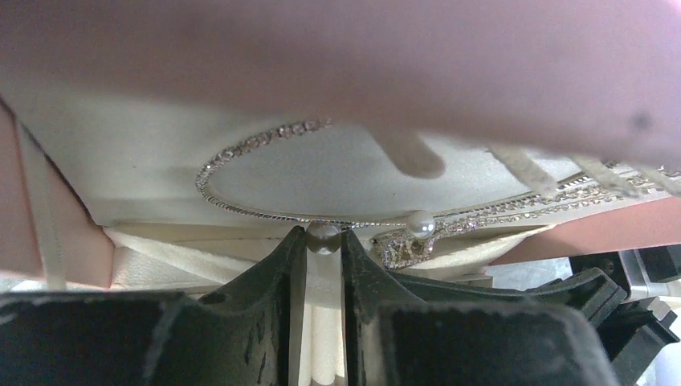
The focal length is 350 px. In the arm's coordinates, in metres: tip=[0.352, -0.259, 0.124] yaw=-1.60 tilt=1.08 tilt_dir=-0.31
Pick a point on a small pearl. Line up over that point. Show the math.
Small pearl: pixel (419, 221)
Where the gripper would land: (325, 235)
Gap right in the picture ≈ 0.044 m
Gap up in the picture ≈ 0.007 m
Picture right, in the arm's axes = (cos(yaw), sin(yaw)) = (cos(-1.60), sin(-1.60)) = (-0.029, -1.000)
Picture up, in the arm's axes = (-sin(yaw), cos(yaw)) = (1.000, -0.029)
Move = gap right · picture right + gap up · picture up = 0.044 · (-0.029, -1.000) + 0.007 · (1.000, -0.029) = (0.006, -0.044) m
New position = tip + move = (0.352, -0.259) + (0.006, -0.044) = (0.358, -0.303) m
Length of the move = √(0.006² + (-0.044)²) = 0.044 m
Lined up before moving (within 0.02 m)? 0.044 ≥ 0.02, so no
